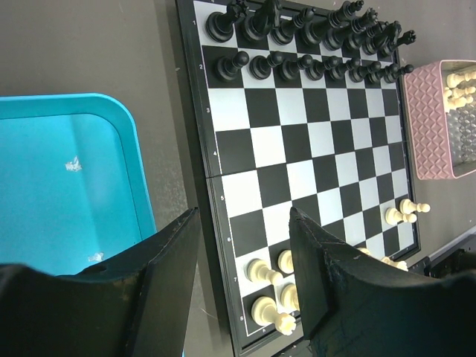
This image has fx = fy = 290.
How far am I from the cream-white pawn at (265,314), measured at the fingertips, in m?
It measures 0.137 m.

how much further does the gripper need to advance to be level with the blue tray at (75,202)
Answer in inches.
That'd be 1.3 in.

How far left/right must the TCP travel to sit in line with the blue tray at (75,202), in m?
Probably 0.116 m to the left.

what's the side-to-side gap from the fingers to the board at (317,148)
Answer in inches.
Just about 3.0 in to the right.

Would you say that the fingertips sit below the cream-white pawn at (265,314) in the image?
No.

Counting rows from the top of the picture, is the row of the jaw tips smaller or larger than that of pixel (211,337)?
The row number is smaller for the jaw tips.

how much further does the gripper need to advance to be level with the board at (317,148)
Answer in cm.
13.9 cm ahead.

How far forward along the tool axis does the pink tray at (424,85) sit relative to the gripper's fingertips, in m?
Looks like 0.293 m.

